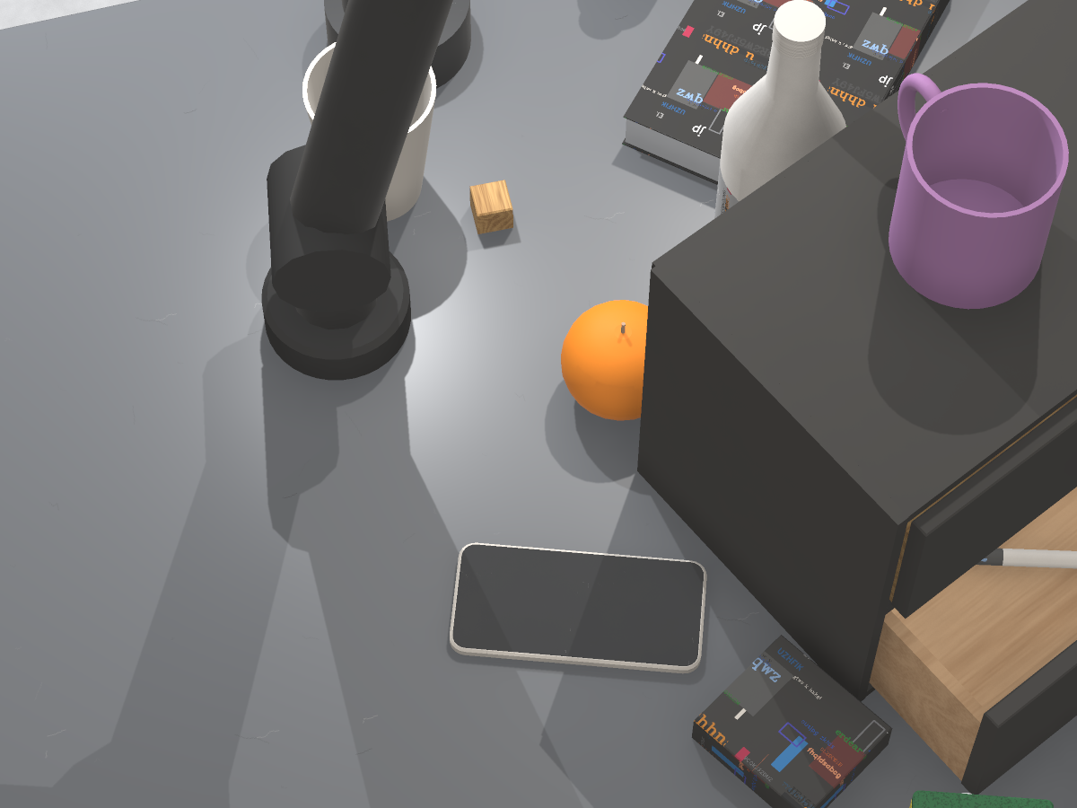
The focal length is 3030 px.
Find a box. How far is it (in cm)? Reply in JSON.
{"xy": [791, 730], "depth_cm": 183.9}
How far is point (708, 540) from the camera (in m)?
1.923
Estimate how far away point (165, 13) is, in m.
2.133
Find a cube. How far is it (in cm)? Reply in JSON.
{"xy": [491, 206], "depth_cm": 202.6}
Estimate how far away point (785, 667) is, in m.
1.860
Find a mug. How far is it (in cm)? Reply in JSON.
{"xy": [977, 172], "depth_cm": 176.0}
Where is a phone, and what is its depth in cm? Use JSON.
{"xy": [579, 608], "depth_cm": 190.0}
